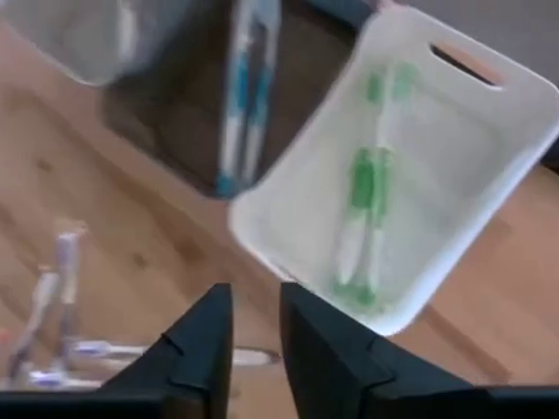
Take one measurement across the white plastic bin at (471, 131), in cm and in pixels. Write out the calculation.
Real span ≈ 13.8 cm
Opposite edges: (318, 108), (480, 228)
Span in the image = √((480 - 318)² + (228 - 108)²) = 202 px
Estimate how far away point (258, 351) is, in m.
0.356
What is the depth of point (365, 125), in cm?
33.8
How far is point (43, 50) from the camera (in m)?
0.376
